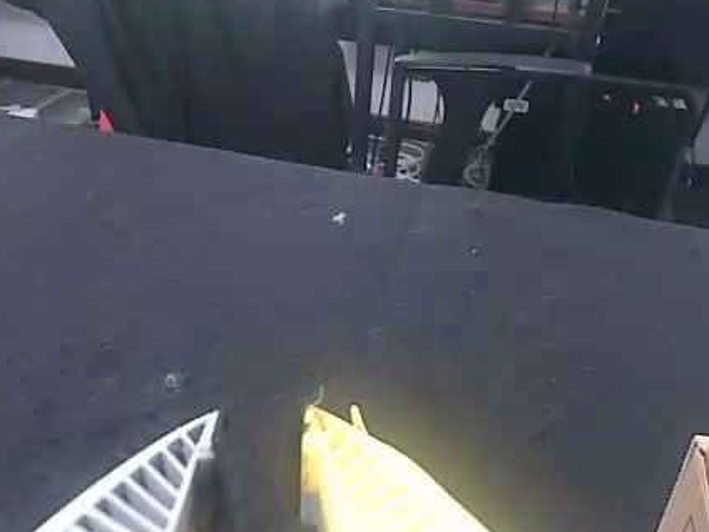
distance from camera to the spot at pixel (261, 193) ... 17.3 inches
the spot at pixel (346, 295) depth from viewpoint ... 14.2 inches
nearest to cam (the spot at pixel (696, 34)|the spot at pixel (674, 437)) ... the spot at pixel (674, 437)
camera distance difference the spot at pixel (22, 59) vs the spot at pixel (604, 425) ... 68.7 inches
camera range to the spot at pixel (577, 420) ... 11.9 inches
